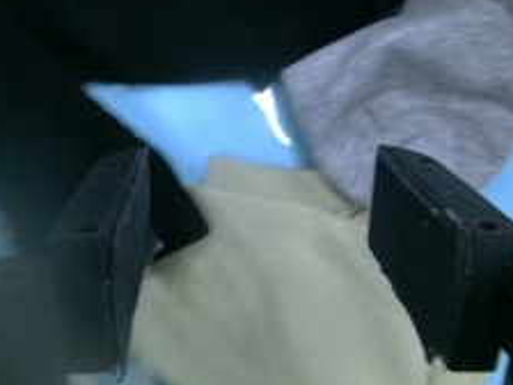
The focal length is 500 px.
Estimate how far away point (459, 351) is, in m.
0.073
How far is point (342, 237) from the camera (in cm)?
17.9
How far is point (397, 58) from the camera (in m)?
0.167
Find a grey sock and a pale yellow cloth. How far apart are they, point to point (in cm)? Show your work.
Grey sock: pixel (438, 81), depth ~ 17.1 cm
Pale yellow cloth: pixel (273, 328), depth ~ 17.7 cm
Difference across the image ~ 10.4 cm
Depth difference = 17.7 - 17.1 = 0.6 cm
Straight-line distance = sqrt(difference across the image**2 + depth difference**2) = sqrt(10.4**2 + 0.6**2) = 10.4 cm
